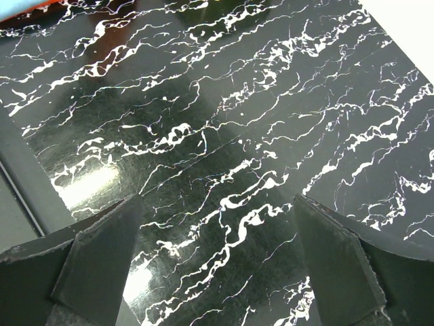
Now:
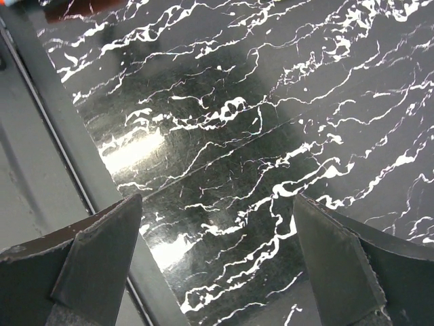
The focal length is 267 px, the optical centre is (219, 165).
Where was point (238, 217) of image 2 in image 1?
[190, 231]
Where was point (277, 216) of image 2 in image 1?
[226, 227]
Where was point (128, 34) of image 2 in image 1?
[77, 70]
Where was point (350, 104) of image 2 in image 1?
[281, 124]
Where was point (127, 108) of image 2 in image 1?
[78, 138]
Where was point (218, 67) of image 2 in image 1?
[164, 98]
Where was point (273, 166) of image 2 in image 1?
[219, 182]
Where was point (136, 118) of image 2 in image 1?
[88, 147]
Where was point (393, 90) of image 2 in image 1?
[314, 112]
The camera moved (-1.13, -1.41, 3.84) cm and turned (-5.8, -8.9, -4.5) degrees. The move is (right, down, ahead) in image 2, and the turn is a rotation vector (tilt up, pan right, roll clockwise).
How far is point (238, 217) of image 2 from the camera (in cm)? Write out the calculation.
Same point in image 1: (190, 231)
Lens distortion: small
With the camera's turn undone = (190, 231) rotated by (5.8, 8.9, 4.5) degrees = (228, 202)
Shift in y = 202 - 217 = -15 px
Pixels from centre = 202 - 165 = 37 px
Depth = (focal length * move down - pixels from centre * move ahead) / shift = (267 * (-1.41) - 37 * 3.84) / (-15) = (-376.47 - 142.08) / (-15) = -518.55 / (-15) = 34.6 cm
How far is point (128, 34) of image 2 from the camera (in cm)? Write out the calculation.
Same point in image 1: (77, 70)
Lens distortion: small
With the camera's turn undone = (77, 70) rotated by (5.8, 8.9, 4.5) degrees = (130, 37)
Shift in y = 37 - 34 = 3 px, too small to triangulate
Estimated depth: about 37.2 cm
